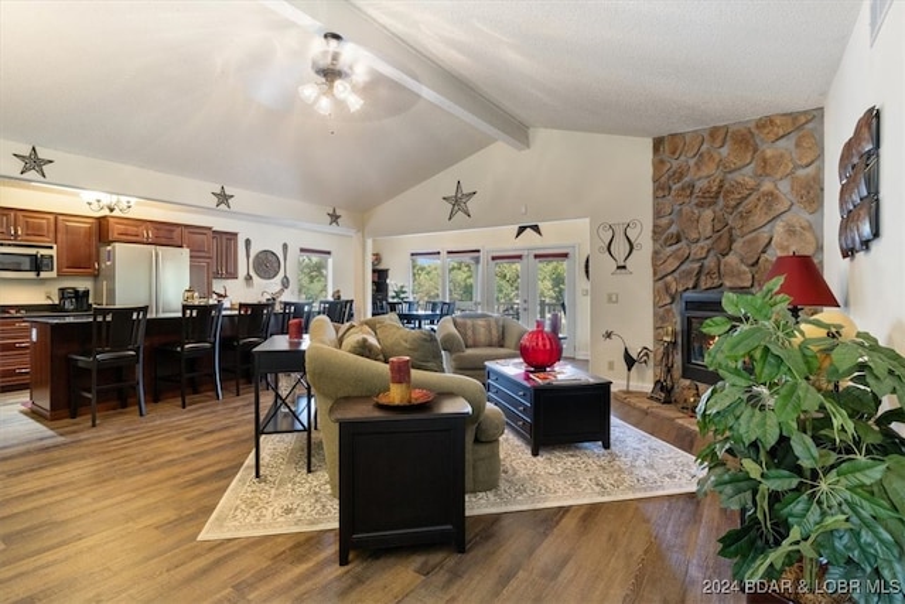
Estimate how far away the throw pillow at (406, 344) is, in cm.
271.3
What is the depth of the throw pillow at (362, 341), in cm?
257.0
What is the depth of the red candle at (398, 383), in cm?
207.8
